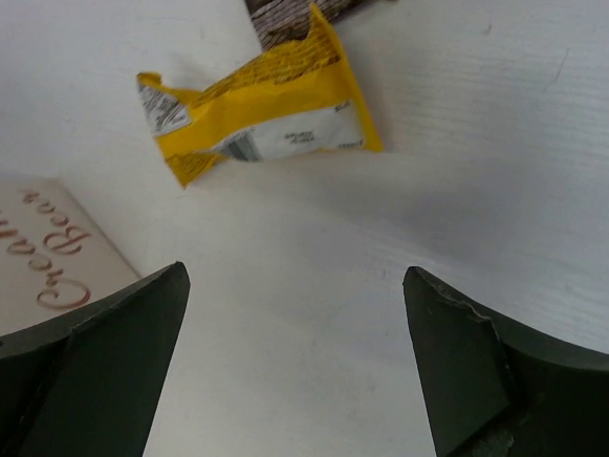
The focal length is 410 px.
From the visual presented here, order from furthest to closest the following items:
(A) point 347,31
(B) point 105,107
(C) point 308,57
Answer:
(B) point 105,107
(A) point 347,31
(C) point 308,57

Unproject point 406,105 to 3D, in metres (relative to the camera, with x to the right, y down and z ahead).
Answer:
(0.046, -0.055, 0.184)

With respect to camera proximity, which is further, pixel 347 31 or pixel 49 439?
pixel 347 31

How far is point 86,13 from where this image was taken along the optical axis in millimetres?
249

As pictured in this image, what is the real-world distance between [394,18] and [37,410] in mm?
183

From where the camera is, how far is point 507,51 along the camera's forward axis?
6.37 inches

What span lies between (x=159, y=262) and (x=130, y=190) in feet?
0.166

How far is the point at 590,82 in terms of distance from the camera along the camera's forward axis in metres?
0.153

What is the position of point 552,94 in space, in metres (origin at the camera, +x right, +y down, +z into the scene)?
(0.098, -0.053, 0.159)

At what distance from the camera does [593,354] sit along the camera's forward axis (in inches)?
2.89

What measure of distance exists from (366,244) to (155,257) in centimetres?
14.6

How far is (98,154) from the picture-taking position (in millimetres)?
273

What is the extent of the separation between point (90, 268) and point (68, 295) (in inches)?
0.99

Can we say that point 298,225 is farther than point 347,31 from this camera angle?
Yes

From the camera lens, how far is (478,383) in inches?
3.32

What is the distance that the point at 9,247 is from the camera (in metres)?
0.239

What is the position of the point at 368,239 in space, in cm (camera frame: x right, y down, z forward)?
(3.2, 0.6, 20.7)

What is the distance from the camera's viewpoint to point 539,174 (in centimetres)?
16.7

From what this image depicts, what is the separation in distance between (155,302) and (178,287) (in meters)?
0.021

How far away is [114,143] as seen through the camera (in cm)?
26.5

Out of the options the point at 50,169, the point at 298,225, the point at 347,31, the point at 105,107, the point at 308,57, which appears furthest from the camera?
the point at 50,169

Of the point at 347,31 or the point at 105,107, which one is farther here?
the point at 105,107

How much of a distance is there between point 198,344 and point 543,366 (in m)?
0.245
